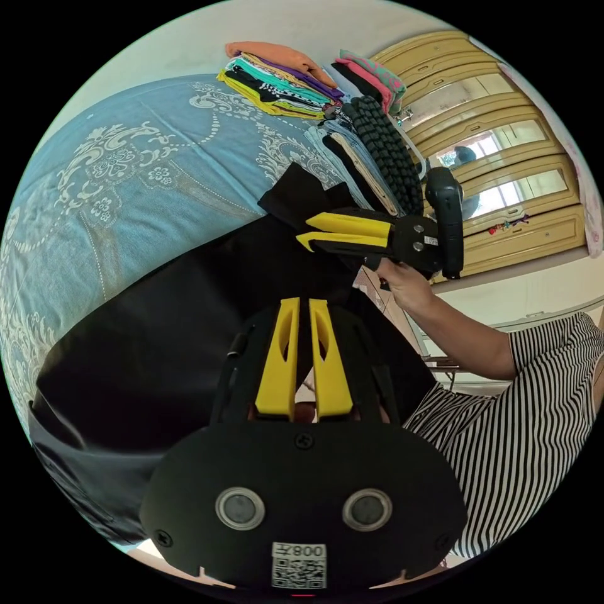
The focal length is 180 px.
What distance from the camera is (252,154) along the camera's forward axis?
319mm

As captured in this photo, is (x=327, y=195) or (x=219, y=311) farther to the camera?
(x=327, y=195)

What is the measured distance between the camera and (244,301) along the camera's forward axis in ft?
0.854

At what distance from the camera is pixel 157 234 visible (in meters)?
0.203

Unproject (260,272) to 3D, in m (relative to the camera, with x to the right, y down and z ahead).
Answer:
(-0.072, -0.058, 0.283)

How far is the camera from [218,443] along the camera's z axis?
4.4 centimetres

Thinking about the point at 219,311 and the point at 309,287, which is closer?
the point at 219,311

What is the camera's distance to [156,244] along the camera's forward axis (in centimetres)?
20.2

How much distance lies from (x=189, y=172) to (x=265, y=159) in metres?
0.192

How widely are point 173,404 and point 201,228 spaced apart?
0.884 ft

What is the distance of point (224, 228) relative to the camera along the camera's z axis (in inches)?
10.61

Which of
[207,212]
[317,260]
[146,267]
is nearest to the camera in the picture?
[146,267]

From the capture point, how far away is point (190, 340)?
20.8cm

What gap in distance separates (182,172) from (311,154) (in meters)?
0.409

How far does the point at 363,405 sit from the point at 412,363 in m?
0.368

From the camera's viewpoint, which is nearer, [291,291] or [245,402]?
[245,402]

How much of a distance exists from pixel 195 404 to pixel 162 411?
5.1 cm

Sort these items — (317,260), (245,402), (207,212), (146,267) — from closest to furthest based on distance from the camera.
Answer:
(245,402) < (146,267) < (207,212) < (317,260)

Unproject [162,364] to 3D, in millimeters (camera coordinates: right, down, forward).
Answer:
(-185, 74, 180)

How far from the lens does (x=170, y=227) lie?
0.706 feet

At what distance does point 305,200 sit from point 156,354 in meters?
0.403

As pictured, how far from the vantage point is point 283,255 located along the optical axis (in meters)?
0.314

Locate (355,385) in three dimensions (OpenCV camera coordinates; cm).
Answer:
(2.2, 3.3, 6.9)
